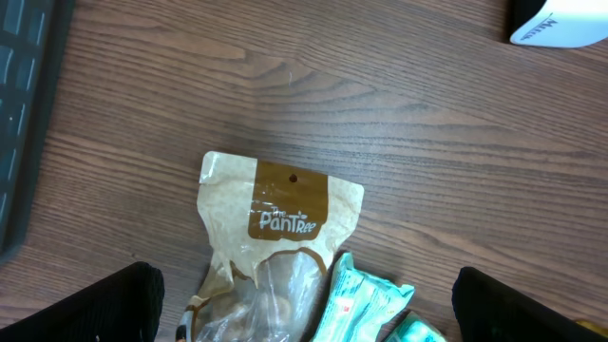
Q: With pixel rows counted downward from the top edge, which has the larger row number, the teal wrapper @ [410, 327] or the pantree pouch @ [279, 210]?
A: the teal wrapper
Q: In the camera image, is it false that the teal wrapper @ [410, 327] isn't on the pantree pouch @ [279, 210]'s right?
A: yes
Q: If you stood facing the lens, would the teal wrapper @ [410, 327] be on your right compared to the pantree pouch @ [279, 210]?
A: no
